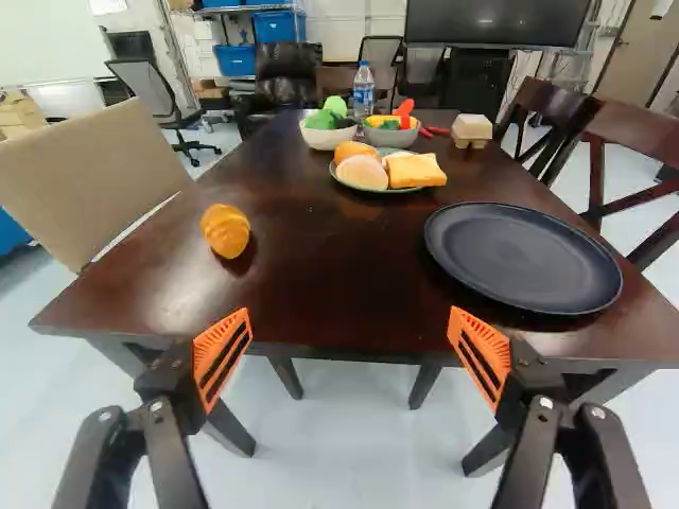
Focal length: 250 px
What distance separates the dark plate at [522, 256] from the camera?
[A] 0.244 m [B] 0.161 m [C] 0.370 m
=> C
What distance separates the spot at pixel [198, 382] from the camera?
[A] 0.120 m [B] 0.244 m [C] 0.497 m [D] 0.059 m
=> A
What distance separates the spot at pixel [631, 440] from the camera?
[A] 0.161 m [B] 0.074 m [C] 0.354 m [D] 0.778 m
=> D
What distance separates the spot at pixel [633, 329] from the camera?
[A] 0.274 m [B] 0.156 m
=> A
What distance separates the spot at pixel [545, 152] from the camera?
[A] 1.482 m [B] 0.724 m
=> B
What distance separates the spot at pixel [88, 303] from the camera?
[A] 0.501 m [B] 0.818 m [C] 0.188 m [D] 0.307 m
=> D
